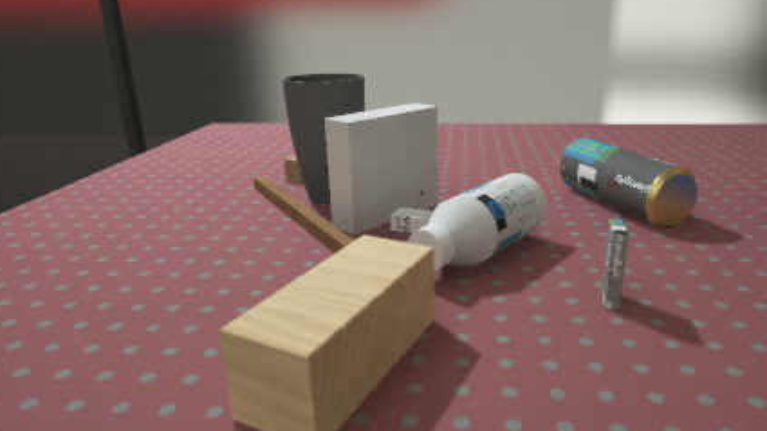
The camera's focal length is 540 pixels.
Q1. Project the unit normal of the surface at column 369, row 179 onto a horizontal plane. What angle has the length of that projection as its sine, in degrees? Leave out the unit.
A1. 90

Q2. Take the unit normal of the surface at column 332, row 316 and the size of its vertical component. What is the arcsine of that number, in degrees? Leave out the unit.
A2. 90

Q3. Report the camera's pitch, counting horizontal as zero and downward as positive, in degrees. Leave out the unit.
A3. 20

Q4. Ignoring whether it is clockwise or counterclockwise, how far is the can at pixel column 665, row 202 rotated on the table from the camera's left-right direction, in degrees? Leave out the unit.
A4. 74

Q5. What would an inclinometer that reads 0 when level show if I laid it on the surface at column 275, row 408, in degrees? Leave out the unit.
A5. 90

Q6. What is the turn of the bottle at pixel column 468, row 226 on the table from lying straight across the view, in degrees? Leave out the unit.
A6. 47

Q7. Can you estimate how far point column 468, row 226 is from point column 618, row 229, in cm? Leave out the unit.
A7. 9.7

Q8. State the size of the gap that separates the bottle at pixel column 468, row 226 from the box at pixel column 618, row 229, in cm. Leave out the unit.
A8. 7.1

